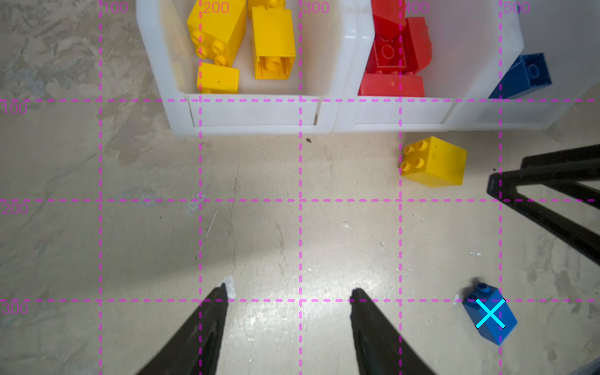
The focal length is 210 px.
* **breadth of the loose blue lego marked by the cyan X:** 35 millimeters.
